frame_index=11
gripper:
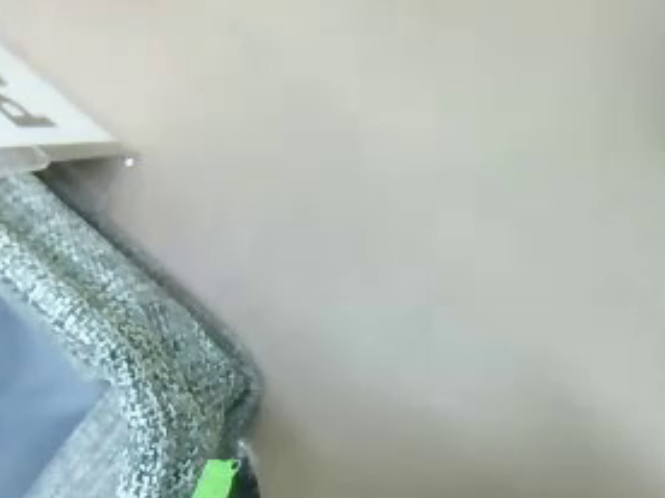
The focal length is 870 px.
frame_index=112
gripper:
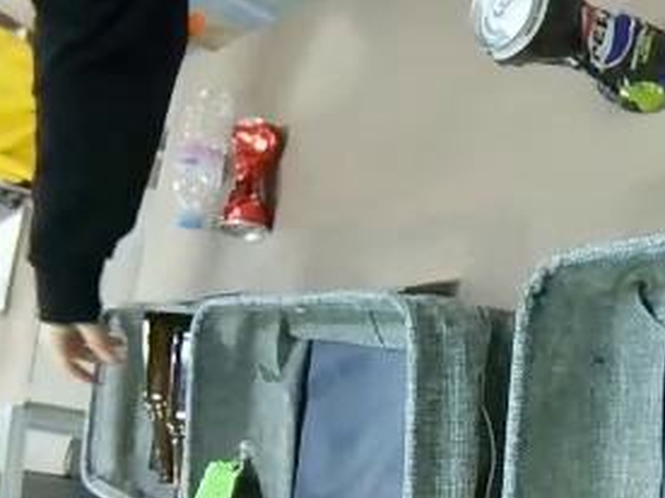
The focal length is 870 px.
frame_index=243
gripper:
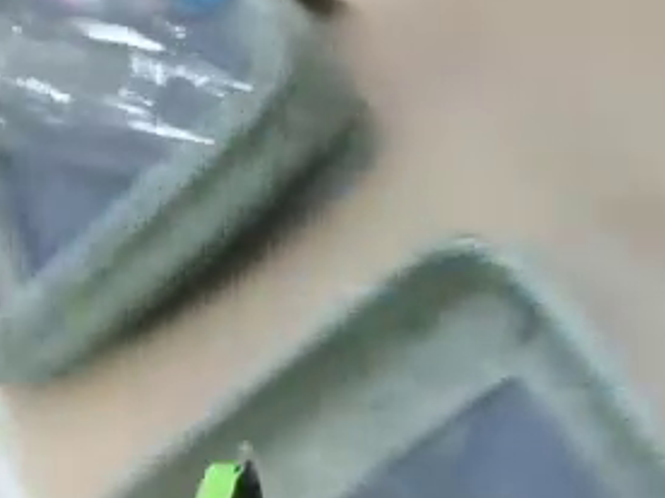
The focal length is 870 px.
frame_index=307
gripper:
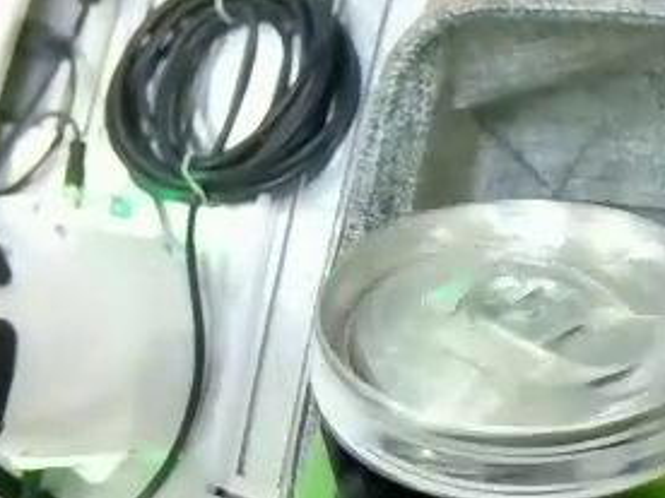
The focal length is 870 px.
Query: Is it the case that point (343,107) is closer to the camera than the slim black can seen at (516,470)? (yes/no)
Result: no
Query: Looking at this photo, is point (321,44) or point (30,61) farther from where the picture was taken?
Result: point (30,61)
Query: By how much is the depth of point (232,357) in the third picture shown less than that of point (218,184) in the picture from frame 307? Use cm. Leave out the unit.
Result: 9.5
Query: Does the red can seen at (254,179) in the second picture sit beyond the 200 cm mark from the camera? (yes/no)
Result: no
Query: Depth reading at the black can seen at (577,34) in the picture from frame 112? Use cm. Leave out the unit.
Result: 46.3
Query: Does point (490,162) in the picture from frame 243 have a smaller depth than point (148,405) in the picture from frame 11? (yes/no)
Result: no
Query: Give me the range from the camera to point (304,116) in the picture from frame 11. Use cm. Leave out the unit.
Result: 26.3
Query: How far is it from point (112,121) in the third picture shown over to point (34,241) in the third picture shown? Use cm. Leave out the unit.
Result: 7.5
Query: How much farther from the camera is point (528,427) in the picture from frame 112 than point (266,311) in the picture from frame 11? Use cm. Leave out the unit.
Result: 18.8
